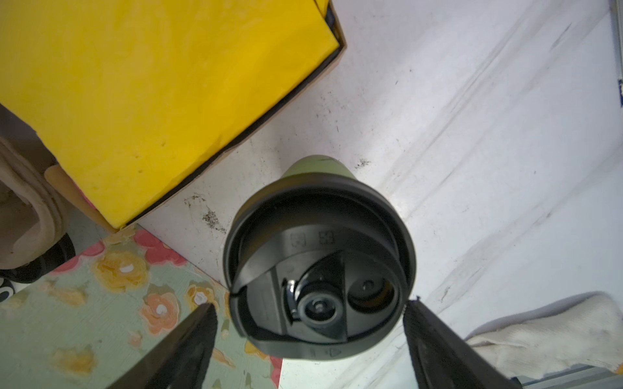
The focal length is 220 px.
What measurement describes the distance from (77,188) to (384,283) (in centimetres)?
21.5

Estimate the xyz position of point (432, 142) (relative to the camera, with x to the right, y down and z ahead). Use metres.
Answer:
(0.106, -0.036, 0.186)

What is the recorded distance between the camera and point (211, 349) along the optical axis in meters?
0.092

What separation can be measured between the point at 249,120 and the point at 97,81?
0.100 m

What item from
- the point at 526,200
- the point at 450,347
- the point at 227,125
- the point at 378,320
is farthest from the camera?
the point at 526,200

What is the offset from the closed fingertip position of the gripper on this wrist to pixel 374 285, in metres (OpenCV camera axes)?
(0.028, -0.013, -0.006)

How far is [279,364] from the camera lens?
9.17 inches

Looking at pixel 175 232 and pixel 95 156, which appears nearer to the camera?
pixel 95 156

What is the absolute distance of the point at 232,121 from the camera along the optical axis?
0.144m

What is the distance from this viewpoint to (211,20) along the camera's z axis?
12.7cm

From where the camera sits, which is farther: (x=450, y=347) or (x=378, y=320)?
(x=378, y=320)

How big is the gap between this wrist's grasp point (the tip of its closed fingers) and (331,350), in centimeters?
2.3

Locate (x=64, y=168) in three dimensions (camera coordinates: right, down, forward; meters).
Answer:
(-0.175, -0.013, 0.157)

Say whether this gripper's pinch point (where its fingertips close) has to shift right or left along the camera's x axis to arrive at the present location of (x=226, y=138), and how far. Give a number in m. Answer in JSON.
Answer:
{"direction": "left", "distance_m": 0.054}

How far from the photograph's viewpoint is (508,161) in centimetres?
18.8

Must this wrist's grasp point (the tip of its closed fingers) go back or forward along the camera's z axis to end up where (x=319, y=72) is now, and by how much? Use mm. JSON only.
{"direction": "forward", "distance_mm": 32}

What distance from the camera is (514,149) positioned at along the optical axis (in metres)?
0.185

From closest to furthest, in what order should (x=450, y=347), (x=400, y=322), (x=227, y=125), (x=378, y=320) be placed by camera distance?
(x=450, y=347), (x=378, y=320), (x=227, y=125), (x=400, y=322)

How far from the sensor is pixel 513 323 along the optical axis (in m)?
0.245

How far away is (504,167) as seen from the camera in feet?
0.623

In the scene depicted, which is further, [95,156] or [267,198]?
[95,156]

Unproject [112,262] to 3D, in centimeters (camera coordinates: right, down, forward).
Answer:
(-16.7, 6.0, 18.6)

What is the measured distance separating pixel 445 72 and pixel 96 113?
253 mm

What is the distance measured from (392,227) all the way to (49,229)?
0.253 meters

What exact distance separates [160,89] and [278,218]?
0.406 feet

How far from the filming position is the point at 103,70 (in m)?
0.138

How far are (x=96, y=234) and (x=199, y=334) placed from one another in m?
0.241
